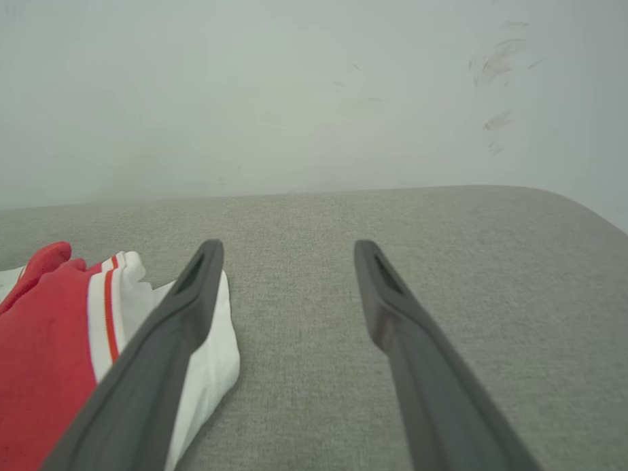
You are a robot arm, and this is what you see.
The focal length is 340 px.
closer to camera (the pale wall at (260,91) vs pixel (98,221)) = Pixel (98,221).
camera range to pixel (304,452) = 16.2 centimetres.
pixel (373,114) vs pixel (245,271) nearer = Pixel (245,271).
deeper of pixel (608,142) and pixel (232,462) = Pixel (608,142).
pixel (14,109) depth estimate = 51.2 centimetres.
